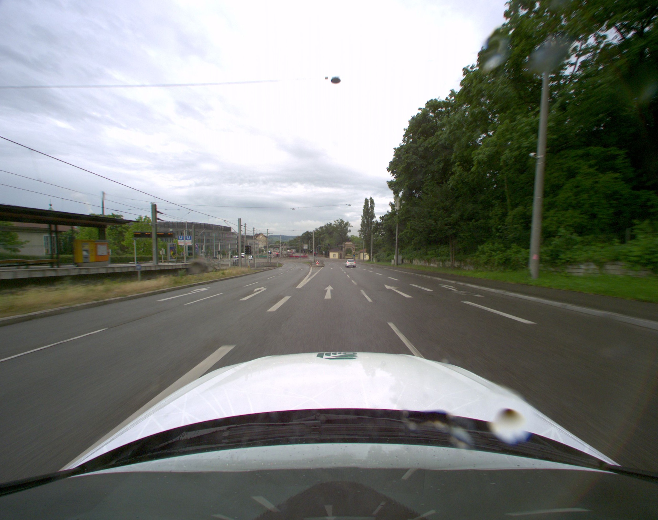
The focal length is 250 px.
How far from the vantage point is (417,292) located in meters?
10.5

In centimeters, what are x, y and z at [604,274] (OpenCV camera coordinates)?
(1131, 67, 1027)

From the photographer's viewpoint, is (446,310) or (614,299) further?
(614,299)

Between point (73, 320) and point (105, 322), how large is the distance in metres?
1.16

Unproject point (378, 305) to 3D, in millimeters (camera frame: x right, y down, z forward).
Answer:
(1397, 1455, 7732)

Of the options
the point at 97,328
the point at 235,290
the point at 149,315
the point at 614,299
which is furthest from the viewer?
the point at 235,290

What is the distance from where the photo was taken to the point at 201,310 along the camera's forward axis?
24.8ft

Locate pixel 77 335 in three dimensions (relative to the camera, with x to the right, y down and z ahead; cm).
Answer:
(-530, 157, 510)

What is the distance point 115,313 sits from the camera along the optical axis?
23.7 ft

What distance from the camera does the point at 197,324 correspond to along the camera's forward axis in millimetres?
5902

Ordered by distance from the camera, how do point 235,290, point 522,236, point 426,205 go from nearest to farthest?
point 235,290, point 522,236, point 426,205

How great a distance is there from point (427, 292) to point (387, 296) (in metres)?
2.22

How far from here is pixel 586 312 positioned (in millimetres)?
6474

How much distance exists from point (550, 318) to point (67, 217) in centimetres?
2335

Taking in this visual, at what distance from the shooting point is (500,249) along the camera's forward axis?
715 inches

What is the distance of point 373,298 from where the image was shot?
9.15m

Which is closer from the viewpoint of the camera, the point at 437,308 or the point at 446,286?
the point at 437,308

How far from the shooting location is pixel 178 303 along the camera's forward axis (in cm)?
871

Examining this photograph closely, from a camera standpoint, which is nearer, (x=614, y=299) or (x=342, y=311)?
(x=342, y=311)

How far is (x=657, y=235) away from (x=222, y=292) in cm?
1785

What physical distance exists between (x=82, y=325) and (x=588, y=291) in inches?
623

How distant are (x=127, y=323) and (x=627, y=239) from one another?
1884 centimetres

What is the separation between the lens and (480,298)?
8.72m
